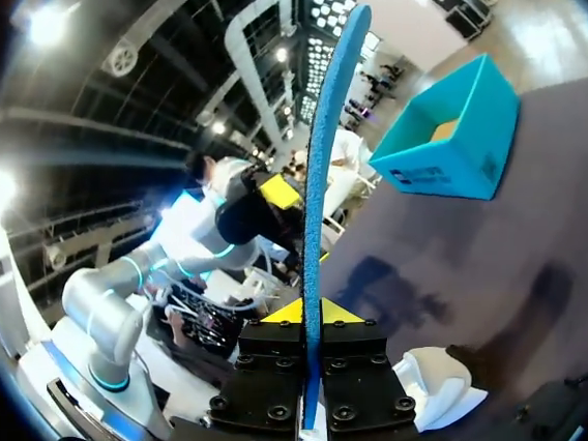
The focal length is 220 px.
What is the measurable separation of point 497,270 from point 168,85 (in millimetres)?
5632

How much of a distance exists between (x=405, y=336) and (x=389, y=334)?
0.127 feet

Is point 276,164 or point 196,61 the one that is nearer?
point 196,61

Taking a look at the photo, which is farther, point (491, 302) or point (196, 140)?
point (196, 140)

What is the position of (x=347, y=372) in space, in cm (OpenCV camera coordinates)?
(1.7, 5.3, 6.1)

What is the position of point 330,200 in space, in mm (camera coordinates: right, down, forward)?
(295, -163, 1737)

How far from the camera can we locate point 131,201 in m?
4.851

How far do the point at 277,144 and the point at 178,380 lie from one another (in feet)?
23.770

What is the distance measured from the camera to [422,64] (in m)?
3.825

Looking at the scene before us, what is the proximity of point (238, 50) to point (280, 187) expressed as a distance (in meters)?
6.231

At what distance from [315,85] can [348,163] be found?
6.465m

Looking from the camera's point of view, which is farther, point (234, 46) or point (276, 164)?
point (276, 164)

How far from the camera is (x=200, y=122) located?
5.566 m

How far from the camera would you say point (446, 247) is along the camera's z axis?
1.040 ft

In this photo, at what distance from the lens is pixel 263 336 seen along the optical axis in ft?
0.244

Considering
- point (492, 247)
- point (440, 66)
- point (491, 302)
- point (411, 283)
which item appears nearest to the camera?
point (491, 302)

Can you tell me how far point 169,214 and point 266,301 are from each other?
2918mm

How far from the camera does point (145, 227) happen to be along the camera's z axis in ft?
19.172

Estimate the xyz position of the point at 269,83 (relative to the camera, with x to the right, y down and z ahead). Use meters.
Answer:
(-0.965, -4.845, 6.616)

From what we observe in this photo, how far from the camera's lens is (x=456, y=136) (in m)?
0.239

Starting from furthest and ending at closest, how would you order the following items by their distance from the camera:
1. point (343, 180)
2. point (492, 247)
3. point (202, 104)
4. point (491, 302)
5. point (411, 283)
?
point (202, 104)
point (343, 180)
point (411, 283)
point (492, 247)
point (491, 302)

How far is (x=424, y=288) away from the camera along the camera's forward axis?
1.026ft

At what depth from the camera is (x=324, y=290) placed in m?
0.683
